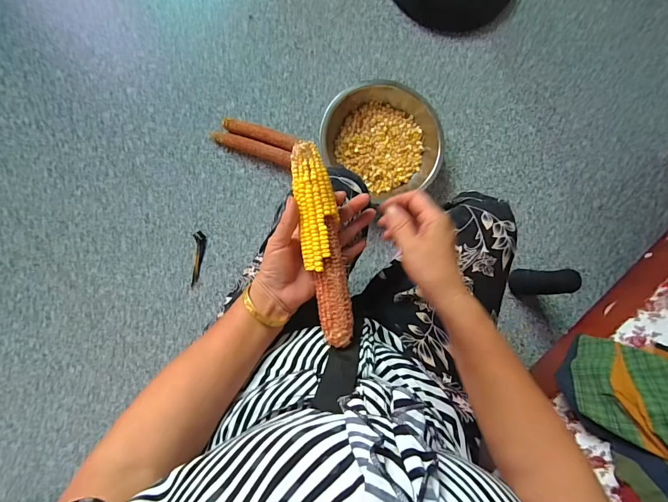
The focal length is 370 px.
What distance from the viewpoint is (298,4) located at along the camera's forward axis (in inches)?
35.67

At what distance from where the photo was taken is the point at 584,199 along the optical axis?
0.956m

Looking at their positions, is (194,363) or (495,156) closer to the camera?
(194,363)

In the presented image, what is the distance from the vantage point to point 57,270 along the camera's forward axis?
79.1 cm

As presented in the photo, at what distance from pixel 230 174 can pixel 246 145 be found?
77 mm

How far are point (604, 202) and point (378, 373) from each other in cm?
90.5

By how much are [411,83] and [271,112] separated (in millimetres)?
355

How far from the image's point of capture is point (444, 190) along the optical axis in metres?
0.910

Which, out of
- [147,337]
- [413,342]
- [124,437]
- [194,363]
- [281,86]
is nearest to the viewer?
[124,437]

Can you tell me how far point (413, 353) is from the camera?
1.488 feet

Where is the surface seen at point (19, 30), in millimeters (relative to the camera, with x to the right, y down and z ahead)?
(-704, -493, 831)

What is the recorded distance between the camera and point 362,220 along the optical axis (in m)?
0.430

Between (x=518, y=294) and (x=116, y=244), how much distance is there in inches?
36.93

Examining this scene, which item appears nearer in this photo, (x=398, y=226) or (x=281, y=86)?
(x=398, y=226)

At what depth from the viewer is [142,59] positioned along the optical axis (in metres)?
0.855

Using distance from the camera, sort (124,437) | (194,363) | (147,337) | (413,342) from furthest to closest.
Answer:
(147,337), (413,342), (194,363), (124,437)

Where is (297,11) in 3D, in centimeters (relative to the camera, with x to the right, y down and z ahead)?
(-9.0, -58.3, 90.5)

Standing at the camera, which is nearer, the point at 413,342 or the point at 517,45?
the point at 413,342

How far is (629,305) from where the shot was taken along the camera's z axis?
689mm

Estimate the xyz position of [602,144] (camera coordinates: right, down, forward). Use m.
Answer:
(0.705, -0.280, 0.974)

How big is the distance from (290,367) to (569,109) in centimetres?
100.6

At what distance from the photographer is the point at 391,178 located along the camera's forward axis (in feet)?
2.863

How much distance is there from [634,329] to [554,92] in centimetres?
63.5
